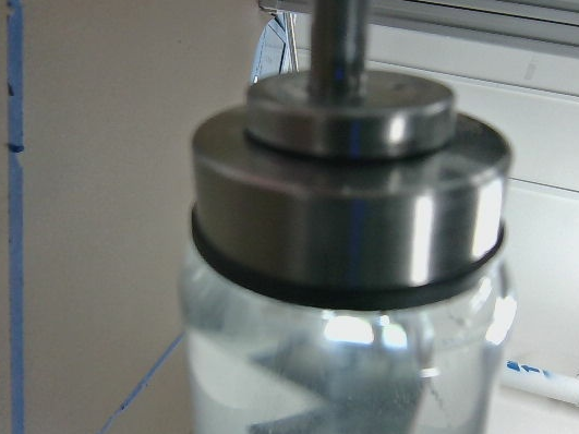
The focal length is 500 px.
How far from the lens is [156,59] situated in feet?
1.219

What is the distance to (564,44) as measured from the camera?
501mm

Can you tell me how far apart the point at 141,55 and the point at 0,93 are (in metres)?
0.133

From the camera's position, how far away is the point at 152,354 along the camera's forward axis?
0.507m

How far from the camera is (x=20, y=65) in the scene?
23.9cm

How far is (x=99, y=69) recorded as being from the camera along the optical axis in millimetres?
305

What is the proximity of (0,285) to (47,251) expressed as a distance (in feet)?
0.122

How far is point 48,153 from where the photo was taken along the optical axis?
27.6 centimetres

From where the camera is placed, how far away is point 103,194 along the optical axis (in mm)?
344

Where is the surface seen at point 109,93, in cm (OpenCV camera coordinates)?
(-11.7, -8.0, 32.2)

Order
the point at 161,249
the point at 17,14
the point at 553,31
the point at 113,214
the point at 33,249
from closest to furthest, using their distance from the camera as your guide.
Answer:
the point at 17,14 → the point at 33,249 → the point at 113,214 → the point at 161,249 → the point at 553,31

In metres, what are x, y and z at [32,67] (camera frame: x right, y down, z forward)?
(-0.129, -0.075, 0.248)

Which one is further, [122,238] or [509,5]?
[509,5]

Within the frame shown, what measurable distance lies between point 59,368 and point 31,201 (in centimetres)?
13.2

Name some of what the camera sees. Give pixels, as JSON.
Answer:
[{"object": "cap", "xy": [348, 212]}]

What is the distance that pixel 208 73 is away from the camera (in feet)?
1.577

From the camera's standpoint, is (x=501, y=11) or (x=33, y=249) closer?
(x=33, y=249)

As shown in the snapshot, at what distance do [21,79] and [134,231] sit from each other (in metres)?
0.181
